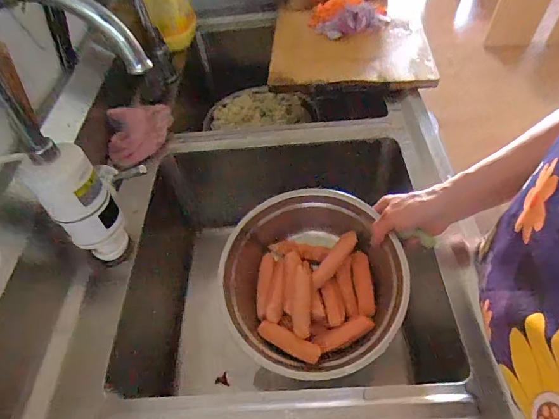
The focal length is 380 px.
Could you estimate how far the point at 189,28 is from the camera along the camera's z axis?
1002 millimetres

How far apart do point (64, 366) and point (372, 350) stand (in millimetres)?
462

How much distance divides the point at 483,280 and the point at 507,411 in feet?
0.682

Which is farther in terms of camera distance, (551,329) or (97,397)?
(97,397)

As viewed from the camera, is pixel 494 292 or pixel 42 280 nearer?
pixel 494 292

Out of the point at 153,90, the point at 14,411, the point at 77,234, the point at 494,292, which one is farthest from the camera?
the point at 153,90

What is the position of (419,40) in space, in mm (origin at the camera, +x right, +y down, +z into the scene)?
(305, -367, 832)

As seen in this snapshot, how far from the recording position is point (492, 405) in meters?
0.473

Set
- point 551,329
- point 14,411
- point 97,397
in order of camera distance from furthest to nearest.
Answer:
1. point 97,397
2. point 14,411
3. point 551,329

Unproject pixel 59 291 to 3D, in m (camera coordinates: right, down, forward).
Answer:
(-0.328, 0.123, 0.573)

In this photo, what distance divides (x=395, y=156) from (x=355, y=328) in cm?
31.7

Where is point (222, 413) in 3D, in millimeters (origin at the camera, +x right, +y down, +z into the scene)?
(-60, 217, 407)

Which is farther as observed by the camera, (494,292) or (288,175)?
(288,175)

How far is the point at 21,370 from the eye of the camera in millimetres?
550

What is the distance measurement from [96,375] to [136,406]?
0.228m

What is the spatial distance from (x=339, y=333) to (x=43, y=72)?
1.958ft

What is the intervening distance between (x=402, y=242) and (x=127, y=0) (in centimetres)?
72.5

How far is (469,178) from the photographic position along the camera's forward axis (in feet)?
1.482

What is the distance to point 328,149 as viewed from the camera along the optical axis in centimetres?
67.6

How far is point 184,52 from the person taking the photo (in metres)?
1.001

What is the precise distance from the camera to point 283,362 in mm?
482

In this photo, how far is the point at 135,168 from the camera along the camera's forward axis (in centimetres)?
66.3

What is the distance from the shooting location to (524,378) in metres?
0.269
